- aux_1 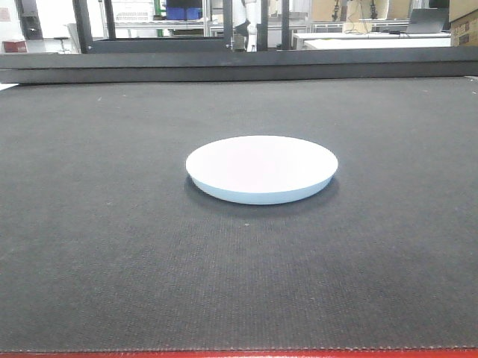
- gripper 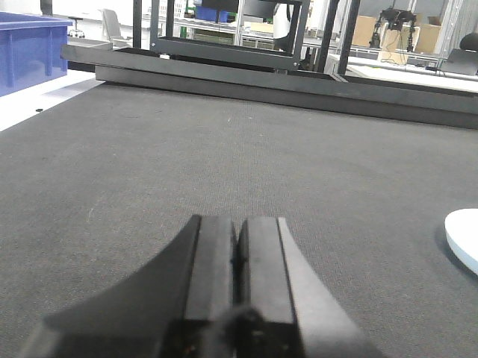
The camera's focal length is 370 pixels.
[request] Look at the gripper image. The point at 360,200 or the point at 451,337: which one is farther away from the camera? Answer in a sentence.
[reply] Ranking the point at 360,200 and the point at 451,337 by depth, the farther comes out as the point at 360,200.
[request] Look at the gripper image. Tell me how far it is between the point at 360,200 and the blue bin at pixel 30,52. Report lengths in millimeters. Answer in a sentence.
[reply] Between the point at 360,200 and the blue bin at pixel 30,52, the distance is 796 mm.
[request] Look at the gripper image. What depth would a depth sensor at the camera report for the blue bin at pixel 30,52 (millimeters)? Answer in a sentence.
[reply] Seen from the camera, the blue bin at pixel 30,52 lies at a depth of 861 mm.
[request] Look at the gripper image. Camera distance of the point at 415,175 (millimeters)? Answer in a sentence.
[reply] The camera sees the point at 415,175 at a depth of 626 mm.
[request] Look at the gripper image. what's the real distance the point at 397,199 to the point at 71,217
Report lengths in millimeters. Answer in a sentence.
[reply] Measured point to point, the point at 397,199 and the point at 71,217 are 422 mm apart.
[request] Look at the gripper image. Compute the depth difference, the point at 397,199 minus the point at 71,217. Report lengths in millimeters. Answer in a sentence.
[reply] The depth of the point at 397,199 exceeds that of the point at 71,217 by 144 mm.
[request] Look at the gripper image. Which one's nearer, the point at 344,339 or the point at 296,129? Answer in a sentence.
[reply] Looking at the point at 344,339 and the point at 296,129, what sits nearer the lens is the point at 344,339.
